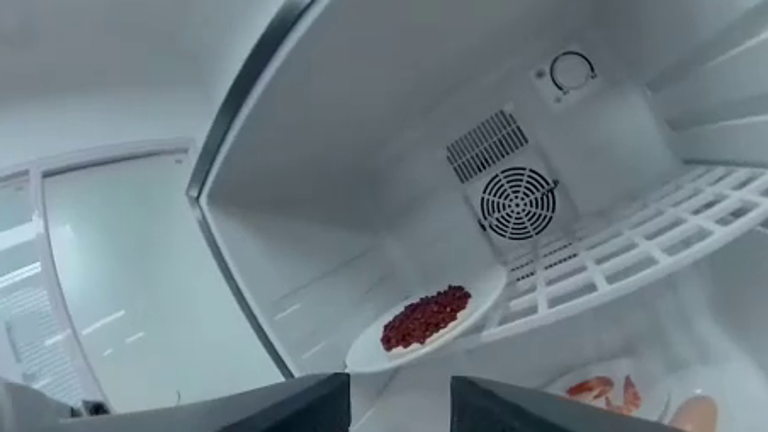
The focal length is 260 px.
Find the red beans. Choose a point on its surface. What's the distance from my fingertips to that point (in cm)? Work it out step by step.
Where the fingertips would meet: pixel (378, 375), depth ~ 10.7 cm
Red beans: pixel (427, 317), depth ~ 20.3 cm
Ahead = object depth - fingertip depth = 20.3 - 10.7 = 9.6 cm
Right of the fingertips ~ 3.3 cm
Down from the fingertips ~ -0.3 cm
Straight-line distance = sqrt(ahead**2 + right**2 + down**2) = sqrt(9.6**2 + 3.3**2 + (-0.3)**2) = 10.2 cm
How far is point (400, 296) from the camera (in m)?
0.33
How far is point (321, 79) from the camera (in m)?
0.14
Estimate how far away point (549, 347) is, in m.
0.30
